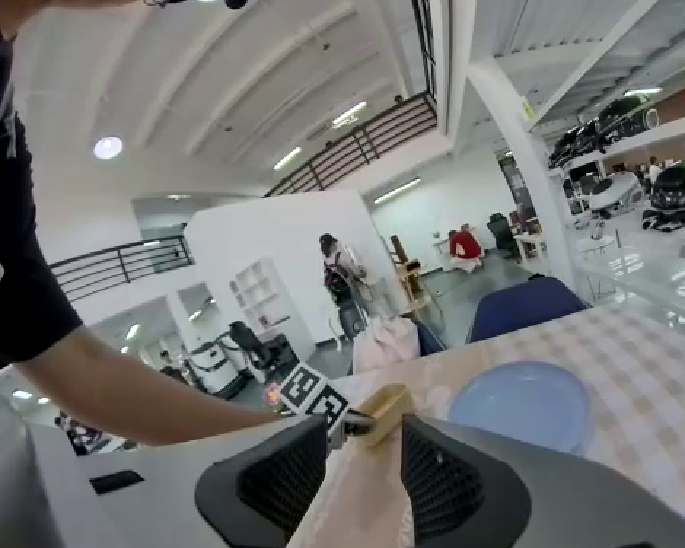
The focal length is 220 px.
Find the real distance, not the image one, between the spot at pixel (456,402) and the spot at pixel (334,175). 5.08 metres.
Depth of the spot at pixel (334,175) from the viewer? 4.79 metres.
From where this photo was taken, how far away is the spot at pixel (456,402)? 0.35 metres.
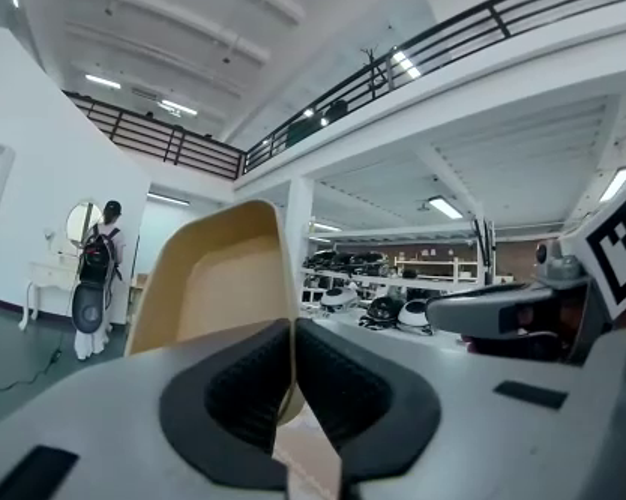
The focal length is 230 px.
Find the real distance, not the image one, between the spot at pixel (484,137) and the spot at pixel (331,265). 2.17 metres.
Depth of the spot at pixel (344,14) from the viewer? 2.68 metres.
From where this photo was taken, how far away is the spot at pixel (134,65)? 3.93 metres.
